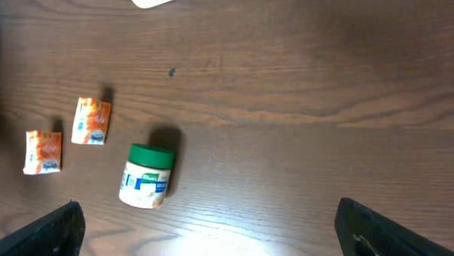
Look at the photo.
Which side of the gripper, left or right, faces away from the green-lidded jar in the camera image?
right
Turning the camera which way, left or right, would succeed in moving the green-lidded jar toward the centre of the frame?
left
